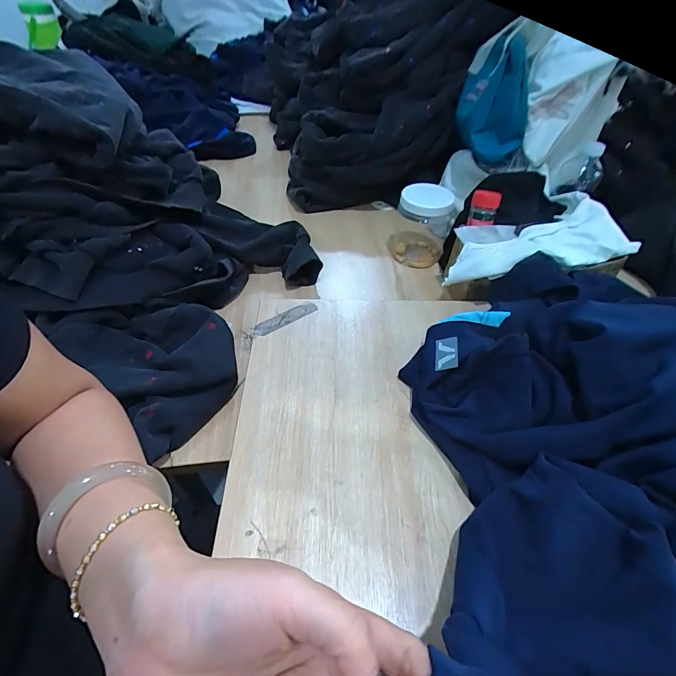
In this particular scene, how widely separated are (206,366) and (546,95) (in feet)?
2.210

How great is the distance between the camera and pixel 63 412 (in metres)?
0.283

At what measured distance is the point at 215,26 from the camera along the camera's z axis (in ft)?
4.250

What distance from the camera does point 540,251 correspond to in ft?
1.595

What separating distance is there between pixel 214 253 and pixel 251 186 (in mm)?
344

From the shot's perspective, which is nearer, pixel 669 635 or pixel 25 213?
pixel 669 635

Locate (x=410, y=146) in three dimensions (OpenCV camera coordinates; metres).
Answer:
(0.146, -0.387, 0.752)

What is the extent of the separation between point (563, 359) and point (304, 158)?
2.126ft

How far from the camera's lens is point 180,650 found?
14.5 centimetres

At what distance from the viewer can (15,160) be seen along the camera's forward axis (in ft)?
1.463

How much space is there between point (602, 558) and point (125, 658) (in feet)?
1.101

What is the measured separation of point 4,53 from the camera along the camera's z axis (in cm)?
45.7

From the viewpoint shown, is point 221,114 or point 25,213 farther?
point 221,114

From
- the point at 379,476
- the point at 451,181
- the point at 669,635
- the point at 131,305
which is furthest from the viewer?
the point at 451,181

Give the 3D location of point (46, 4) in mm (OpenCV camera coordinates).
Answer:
(-952, -1089, 1214)

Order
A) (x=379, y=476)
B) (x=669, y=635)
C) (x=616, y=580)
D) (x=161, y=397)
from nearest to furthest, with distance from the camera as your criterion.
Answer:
(x=669, y=635), (x=616, y=580), (x=379, y=476), (x=161, y=397)

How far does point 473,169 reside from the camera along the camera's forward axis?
0.679 meters

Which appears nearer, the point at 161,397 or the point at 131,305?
the point at 161,397

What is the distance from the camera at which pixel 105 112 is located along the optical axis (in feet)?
1.509

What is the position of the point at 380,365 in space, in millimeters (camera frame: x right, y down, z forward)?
(56, 35, 482)

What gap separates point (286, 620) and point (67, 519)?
14.6 cm

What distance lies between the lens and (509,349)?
41.3 cm

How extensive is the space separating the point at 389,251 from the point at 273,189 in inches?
14.09
